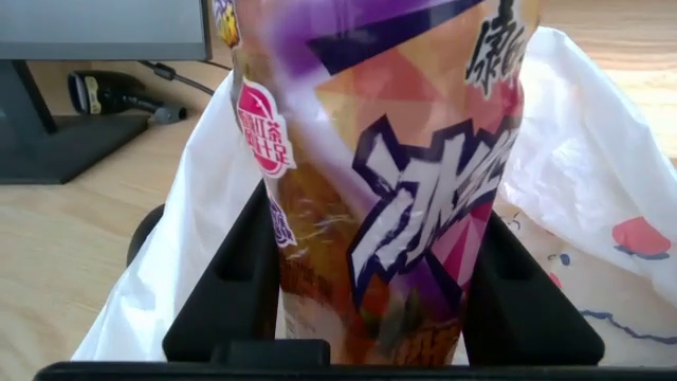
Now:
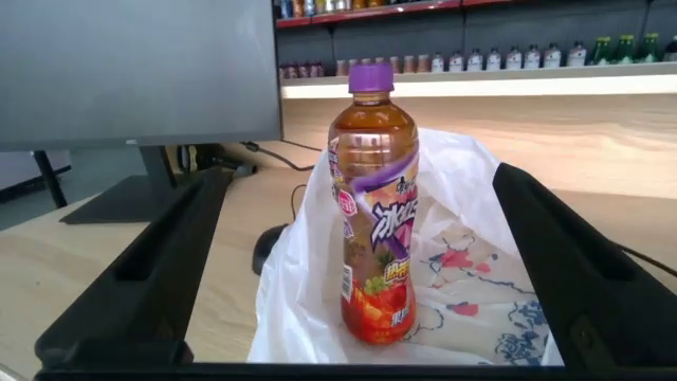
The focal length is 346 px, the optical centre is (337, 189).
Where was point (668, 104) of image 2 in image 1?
out of view
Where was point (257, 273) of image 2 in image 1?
hidden
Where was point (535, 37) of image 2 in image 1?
out of view
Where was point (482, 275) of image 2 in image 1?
hidden
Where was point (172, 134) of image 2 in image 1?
[28, 43]
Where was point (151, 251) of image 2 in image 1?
on the gripper
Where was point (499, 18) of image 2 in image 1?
out of view
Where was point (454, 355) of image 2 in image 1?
out of view
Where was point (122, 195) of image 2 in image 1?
out of view
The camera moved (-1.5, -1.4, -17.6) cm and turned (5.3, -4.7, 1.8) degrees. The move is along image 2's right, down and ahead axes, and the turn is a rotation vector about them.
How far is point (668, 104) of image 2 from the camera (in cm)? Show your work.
Match in image 1: out of view, so can't triangulate
Depth by eye ≈ 41.7 cm
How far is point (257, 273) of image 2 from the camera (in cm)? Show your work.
Match in image 1: hidden, so can't triangulate
Depth by eye ≈ 38.7 cm
